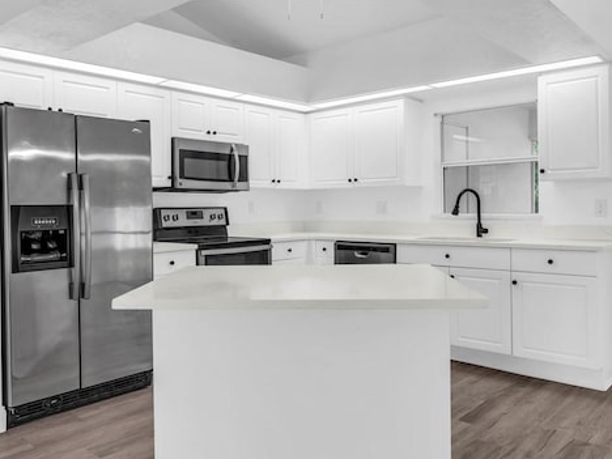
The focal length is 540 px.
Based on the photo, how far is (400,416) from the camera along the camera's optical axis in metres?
1.82

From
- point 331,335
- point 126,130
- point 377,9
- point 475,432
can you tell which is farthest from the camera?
point 377,9

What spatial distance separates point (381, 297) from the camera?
1.62m

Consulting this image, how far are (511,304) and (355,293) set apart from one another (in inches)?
95.2

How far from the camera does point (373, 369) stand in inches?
71.1

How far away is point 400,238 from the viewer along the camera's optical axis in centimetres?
437

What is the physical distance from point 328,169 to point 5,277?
119 inches

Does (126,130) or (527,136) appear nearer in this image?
(126,130)

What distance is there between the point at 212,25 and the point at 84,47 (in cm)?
155

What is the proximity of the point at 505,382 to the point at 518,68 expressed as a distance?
6.98ft

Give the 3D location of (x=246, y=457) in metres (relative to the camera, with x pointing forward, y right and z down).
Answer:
(1.84, -0.20, 0.77)

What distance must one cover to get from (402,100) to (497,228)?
4.41 feet

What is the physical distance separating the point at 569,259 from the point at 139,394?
9.49 ft

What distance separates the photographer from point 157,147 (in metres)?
4.02

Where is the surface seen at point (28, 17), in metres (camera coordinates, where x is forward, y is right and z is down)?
(2.63, -1.39, -1.06)

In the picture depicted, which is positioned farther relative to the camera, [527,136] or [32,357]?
[527,136]

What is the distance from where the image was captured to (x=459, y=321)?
13.1 feet

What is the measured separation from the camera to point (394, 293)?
66.5 inches

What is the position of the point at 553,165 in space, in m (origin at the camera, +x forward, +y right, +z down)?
(3.78, 1.72, -0.45)

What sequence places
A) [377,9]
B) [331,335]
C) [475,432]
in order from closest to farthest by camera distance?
[331,335] < [475,432] < [377,9]

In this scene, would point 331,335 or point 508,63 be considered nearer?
point 331,335

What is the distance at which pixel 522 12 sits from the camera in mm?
2599

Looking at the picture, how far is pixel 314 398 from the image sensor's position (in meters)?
1.82
